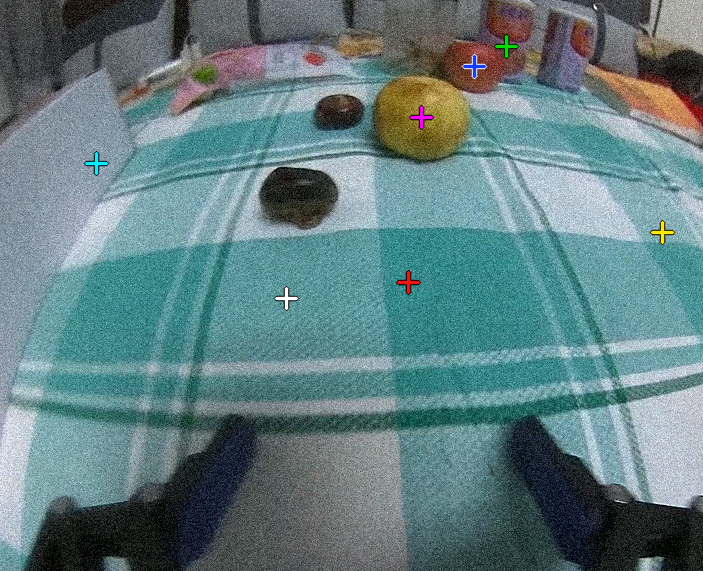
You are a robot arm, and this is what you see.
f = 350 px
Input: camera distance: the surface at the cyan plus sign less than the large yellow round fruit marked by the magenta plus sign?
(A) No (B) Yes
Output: (A) No
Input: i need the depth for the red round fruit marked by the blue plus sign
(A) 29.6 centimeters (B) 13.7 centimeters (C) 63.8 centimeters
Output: (A) 29.6 centimeters
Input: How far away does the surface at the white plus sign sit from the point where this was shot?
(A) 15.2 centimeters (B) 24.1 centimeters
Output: (A) 15.2 centimeters
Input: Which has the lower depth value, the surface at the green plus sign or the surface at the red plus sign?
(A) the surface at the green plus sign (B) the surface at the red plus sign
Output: (B) the surface at the red plus sign
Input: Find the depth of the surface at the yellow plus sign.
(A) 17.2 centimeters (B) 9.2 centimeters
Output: (A) 17.2 centimeters
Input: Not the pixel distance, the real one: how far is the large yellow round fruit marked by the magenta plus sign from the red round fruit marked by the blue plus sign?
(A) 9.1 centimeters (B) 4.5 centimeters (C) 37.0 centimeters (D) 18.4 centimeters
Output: (D) 18.4 centimeters
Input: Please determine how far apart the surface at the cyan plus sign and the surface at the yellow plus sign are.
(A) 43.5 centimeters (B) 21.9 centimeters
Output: (A) 43.5 centimeters
